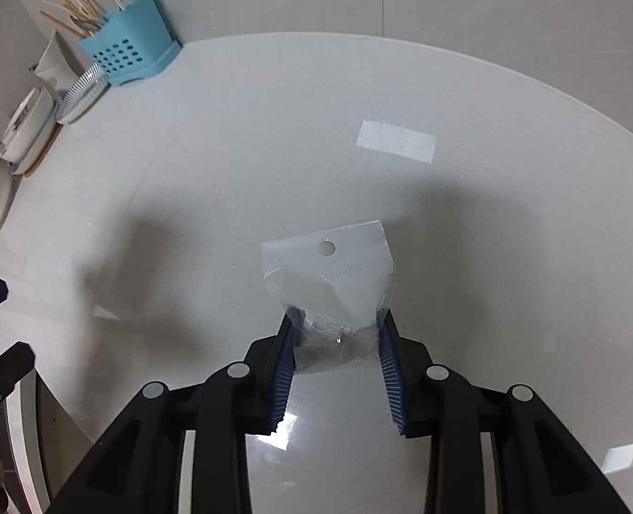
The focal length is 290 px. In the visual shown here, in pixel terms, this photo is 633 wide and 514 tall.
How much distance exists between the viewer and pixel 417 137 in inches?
8.52

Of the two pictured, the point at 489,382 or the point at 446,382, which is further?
the point at 489,382

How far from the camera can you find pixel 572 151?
0.19 meters

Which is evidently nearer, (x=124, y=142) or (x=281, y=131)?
(x=281, y=131)

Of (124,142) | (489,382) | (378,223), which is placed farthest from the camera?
(124,142)

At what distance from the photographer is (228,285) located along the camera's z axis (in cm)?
20.8

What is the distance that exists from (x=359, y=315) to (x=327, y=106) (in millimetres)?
204

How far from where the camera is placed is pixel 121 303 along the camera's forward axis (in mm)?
222

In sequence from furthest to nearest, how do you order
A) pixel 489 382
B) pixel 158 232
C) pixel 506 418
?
pixel 158 232 → pixel 489 382 → pixel 506 418

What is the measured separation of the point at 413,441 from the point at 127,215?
1.050 ft

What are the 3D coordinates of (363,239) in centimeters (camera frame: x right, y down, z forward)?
(2.1, -0.8, 12.6)

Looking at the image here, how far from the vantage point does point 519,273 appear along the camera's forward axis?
17.2 centimetres

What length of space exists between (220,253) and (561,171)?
1.023 ft

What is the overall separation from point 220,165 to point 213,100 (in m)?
0.10

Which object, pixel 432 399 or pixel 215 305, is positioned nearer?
pixel 432 399

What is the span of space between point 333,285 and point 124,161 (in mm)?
312

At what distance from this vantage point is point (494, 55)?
0.22 m

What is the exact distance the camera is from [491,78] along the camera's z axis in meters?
0.23

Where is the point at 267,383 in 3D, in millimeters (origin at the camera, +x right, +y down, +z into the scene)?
(-14, 36, 75)

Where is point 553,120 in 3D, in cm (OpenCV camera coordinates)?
(24.9, -14.4, 20.0)

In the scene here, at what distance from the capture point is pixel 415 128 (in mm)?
219

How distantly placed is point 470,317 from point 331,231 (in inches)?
4.66

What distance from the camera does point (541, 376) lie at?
14.8cm
